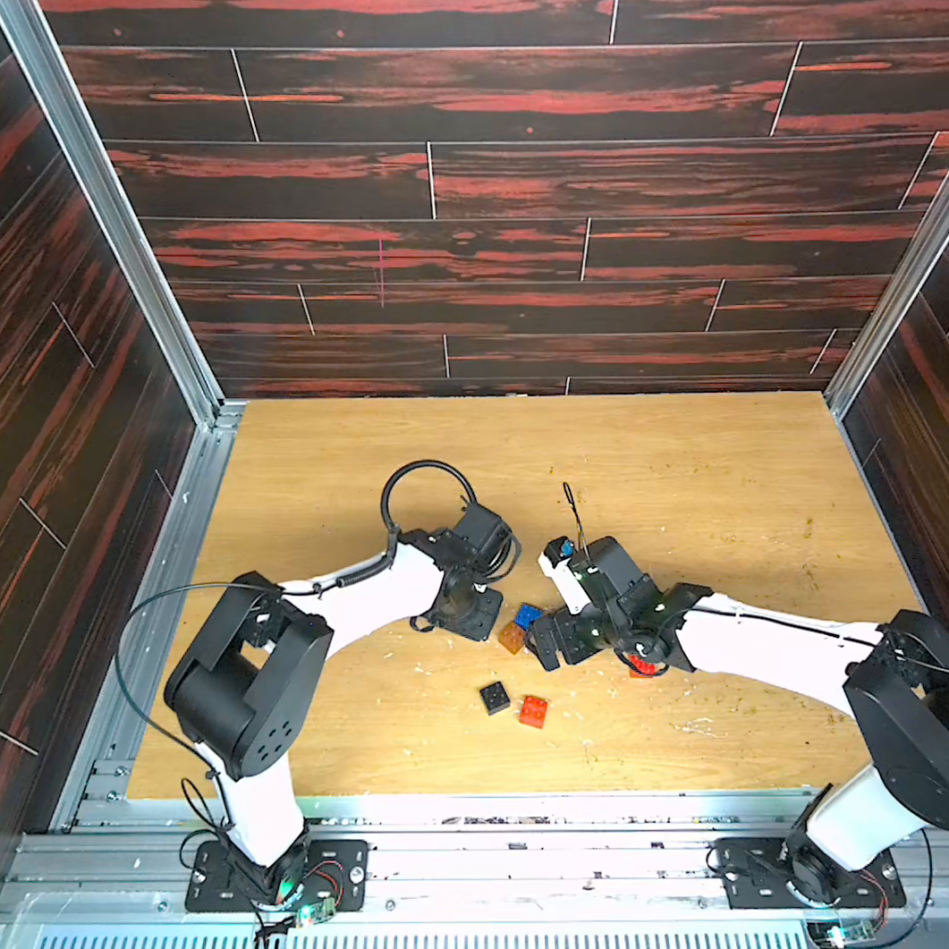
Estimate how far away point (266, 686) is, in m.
0.47
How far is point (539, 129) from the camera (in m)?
0.85
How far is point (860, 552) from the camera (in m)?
1.03
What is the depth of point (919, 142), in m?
0.88
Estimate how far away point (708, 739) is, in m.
0.86
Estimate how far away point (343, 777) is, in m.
0.83
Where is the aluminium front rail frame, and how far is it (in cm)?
(451, 868), 76.9 cm
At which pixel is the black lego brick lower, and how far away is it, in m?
(493, 696), 0.871 m
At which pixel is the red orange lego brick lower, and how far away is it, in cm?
(533, 712), 85.7 cm
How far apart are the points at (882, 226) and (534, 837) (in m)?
0.99
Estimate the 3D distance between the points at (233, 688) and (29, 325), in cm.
58.3
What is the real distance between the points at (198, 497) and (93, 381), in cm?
27.6
